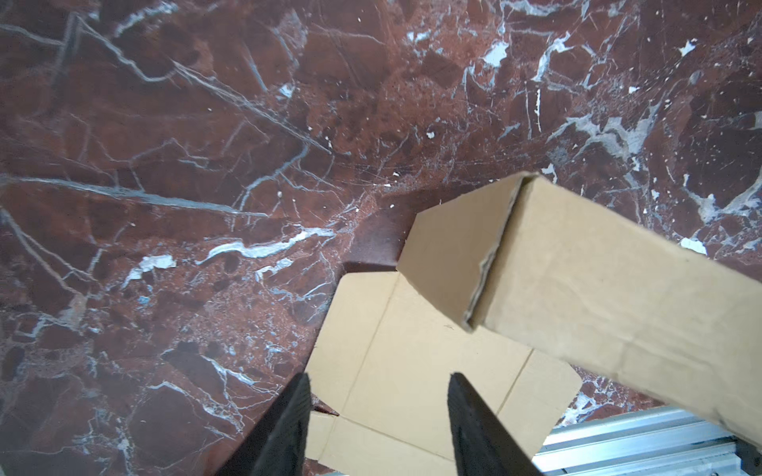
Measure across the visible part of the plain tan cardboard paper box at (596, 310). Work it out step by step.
Actual span ≈ 4.8 cm
Edge pixels: (575, 364), (632, 222)
Span in the image = sqrt((632 - 575)^2 + (364 - 222)^2) = 153 px
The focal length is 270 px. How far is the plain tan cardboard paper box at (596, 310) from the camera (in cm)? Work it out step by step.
Distance = focal length * actual span / span in the image = 270 * 4.8 / 153 = 8.5 cm
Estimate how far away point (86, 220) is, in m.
0.23
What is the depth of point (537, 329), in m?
0.09
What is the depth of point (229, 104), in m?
0.22
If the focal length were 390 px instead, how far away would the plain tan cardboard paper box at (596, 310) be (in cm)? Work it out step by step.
Distance = focal length * actual span / span in the image = 390 * 4.8 / 153 = 12.2 cm
